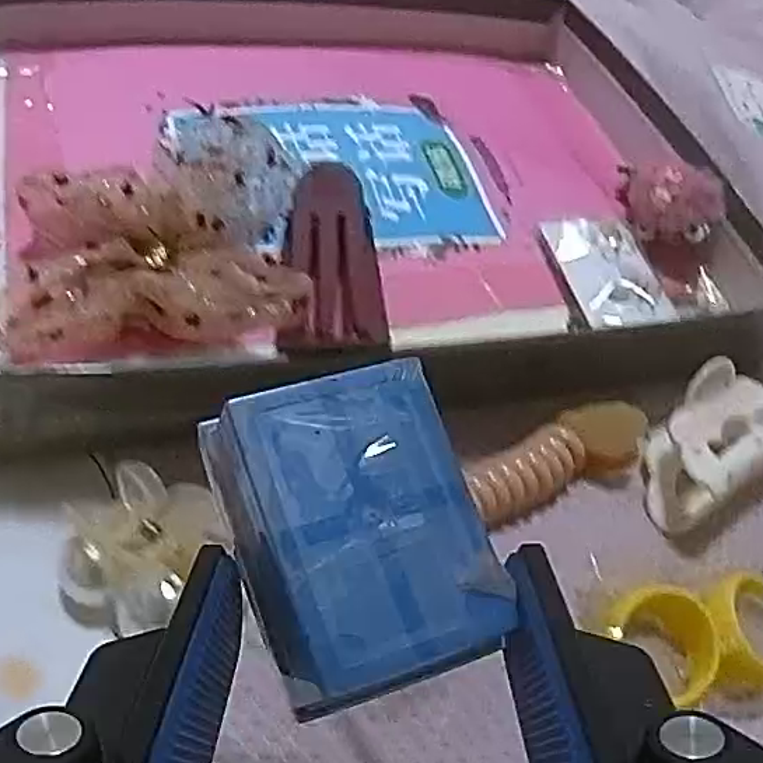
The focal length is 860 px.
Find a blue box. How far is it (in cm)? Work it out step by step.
Pixel: (354, 538)
Endpoints: (305, 381), (415, 684)
Size in the image = sqrt((415 - 305)**2 + (684 - 381)**2) = 322 px
Actual size ~ 4.2 cm
Depth = focal length * actual size / size in the image = 860 * 4.2 / 322 = 11.2 cm
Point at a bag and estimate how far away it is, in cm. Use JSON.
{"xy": [703, 630], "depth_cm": 22.5}
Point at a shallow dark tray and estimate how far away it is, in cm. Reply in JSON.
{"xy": [759, 256], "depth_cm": 33.2}
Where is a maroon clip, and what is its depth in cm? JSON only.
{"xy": [331, 273], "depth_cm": 27.3}
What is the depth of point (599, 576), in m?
0.245
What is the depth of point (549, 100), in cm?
42.5
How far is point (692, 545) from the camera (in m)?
0.261
